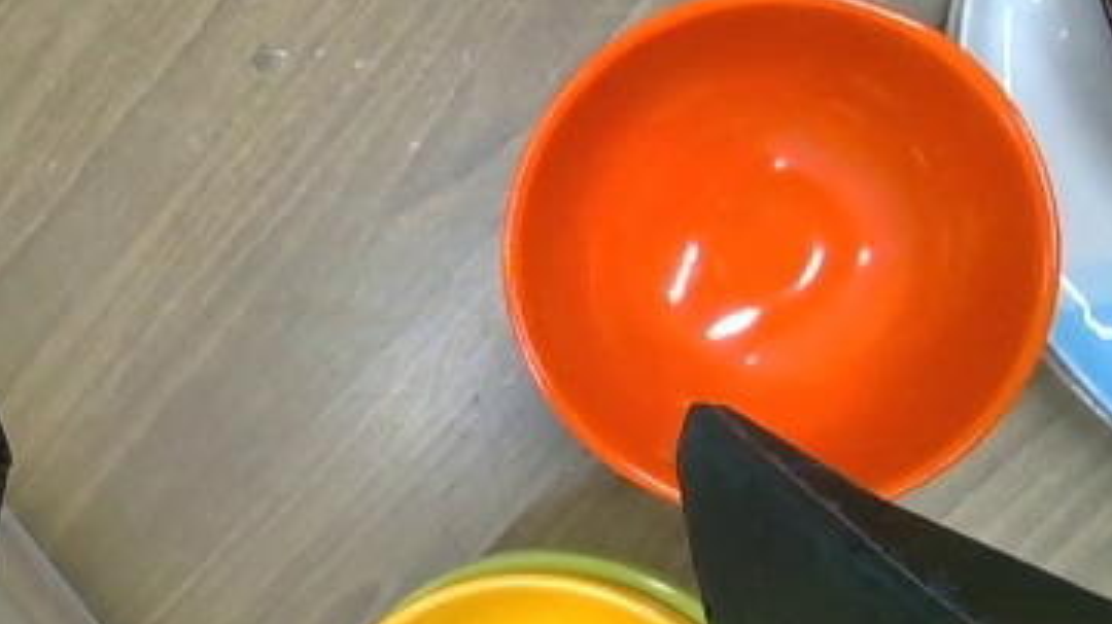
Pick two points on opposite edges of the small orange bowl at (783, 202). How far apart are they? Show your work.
Real span ~ 11.0 cm
Opposite edges: (504, 247), (1057, 239)
Span in the image = sqrt((1057 - 504)**2 + (247 - 239)**2) = 553 px
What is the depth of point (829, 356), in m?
0.274
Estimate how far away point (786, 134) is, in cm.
27.3
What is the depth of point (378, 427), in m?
0.340
